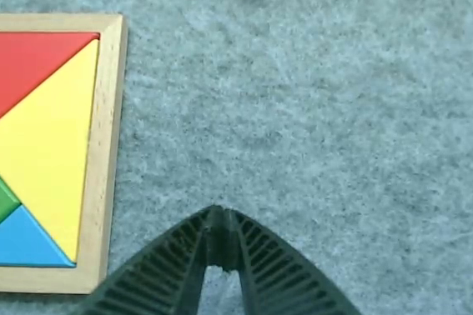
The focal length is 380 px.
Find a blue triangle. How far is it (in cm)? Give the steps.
Location: (19, 243)
Edge pixels: (22, 265), (23, 206)
Size in the image = √((23 - 22)² + (265 - 206)²) = 59 px
Physical size ≈ 2.3 cm
Depth = focal length × physical size / size in the image = 380 × 2.3 / 59 = 14.8 cm
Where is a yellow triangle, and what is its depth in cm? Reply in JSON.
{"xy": [34, 146], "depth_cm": 15.5}
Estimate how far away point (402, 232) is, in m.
0.15
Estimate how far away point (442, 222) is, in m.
0.15
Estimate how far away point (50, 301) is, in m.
0.15
